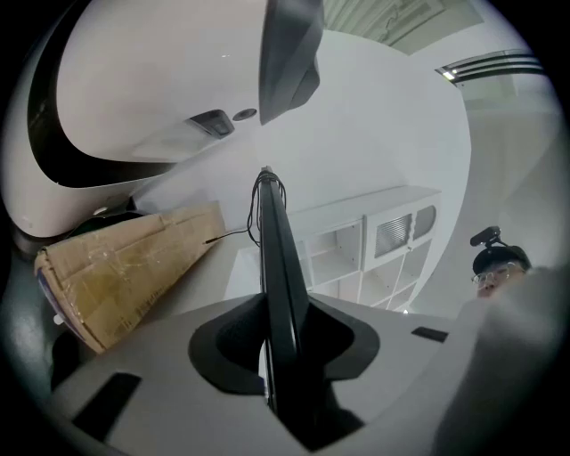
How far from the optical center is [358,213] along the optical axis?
21.33 inches

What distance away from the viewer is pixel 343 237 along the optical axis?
686 millimetres

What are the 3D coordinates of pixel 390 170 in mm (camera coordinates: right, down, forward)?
(667, -358, 652)

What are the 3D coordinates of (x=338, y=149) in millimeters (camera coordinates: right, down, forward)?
(297, -411, 603)

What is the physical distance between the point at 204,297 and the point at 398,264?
0.966 m

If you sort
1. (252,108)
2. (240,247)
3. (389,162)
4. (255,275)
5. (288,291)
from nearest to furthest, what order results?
(288,291) → (252,108) → (240,247) → (255,275) → (389,162)

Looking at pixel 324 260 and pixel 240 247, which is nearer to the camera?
pixel 240 247

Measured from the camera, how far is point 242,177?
2.023ft

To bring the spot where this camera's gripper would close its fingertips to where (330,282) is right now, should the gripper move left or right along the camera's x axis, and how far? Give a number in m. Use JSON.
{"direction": "right", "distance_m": 0.230}

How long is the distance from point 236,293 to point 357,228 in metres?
0.510

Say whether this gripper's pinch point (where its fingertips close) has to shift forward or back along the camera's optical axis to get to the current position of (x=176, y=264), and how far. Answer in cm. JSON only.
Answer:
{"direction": "forward", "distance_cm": 13.9}

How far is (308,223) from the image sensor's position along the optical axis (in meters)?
0.566

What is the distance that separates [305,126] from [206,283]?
75.8 centimetres

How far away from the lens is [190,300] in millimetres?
253

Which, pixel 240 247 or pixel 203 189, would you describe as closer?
pixel 240 247

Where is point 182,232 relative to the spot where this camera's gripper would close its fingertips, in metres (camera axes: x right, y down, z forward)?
(-0.251, -0.046, 0.180)

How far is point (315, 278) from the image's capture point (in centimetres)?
63.4

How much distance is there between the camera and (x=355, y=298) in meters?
0.672

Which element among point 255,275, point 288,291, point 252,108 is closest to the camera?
point 288,291

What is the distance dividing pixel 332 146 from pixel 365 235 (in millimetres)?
464

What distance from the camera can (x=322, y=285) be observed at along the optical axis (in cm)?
59.4

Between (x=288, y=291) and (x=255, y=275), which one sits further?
(x=255, y=275)

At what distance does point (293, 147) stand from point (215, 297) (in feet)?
2.185

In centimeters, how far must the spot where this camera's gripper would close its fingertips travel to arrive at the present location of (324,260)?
68.8

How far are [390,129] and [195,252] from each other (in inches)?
44.73

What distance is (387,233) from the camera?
1.632ft

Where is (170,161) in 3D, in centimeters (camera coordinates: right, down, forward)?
(-30.1, -18.4, 28.4)
